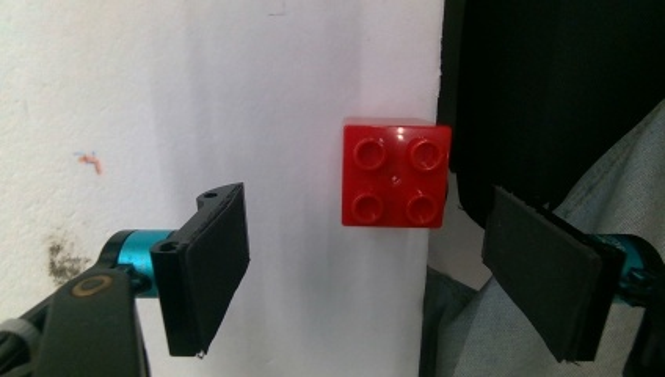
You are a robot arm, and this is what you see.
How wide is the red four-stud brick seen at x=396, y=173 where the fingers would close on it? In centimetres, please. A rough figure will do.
3
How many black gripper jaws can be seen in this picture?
Two gripper jaws
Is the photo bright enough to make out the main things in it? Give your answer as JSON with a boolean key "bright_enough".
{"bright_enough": true}
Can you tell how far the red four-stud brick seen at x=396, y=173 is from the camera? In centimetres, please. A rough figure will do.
10
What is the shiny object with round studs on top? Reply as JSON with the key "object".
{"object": "toy building brick"}
